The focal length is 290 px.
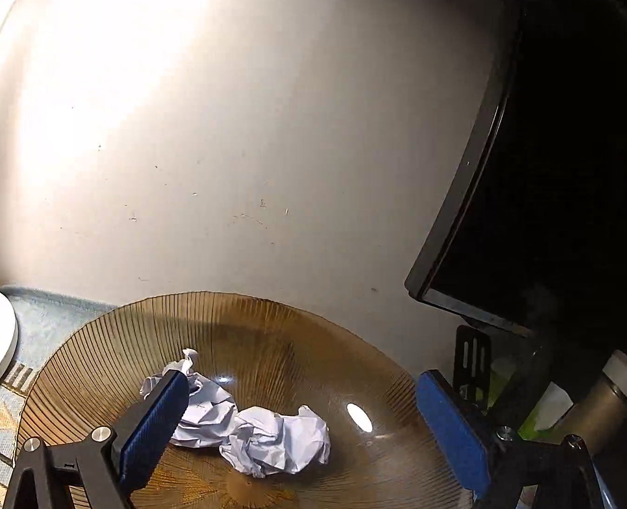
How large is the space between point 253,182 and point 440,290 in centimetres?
14.7

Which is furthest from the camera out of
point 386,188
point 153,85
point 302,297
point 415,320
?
point 415,320

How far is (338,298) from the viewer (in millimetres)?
253

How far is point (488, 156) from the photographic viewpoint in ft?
0.362

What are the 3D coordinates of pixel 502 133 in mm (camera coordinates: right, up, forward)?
(90, 61, 107)

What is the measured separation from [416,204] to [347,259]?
0.077 m

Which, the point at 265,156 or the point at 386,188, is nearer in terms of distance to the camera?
the point at 265,156

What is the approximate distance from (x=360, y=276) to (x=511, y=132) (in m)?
0.173

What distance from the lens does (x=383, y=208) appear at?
0.229 m

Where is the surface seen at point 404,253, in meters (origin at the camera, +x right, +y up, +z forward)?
(0.082, 0.002, 0.248)

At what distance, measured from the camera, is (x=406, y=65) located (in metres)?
0.186

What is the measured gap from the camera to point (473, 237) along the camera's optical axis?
12.4 centimetres

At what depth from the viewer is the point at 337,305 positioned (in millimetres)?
256

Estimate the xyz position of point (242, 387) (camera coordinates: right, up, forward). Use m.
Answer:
(-0.052, -0.097, 0.189)

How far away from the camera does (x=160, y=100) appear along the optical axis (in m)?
0.167

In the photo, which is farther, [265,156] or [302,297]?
[302,297]

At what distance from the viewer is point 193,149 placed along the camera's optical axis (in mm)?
186

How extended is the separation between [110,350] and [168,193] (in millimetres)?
122

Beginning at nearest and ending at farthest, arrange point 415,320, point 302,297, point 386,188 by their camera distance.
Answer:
1. point 386,188
2. point 302,297
3. point 415,320

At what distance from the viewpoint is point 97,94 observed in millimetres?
150

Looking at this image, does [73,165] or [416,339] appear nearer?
[73,165]

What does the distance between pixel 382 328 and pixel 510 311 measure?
147 mm

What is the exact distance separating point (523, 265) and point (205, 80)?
0.785 ft
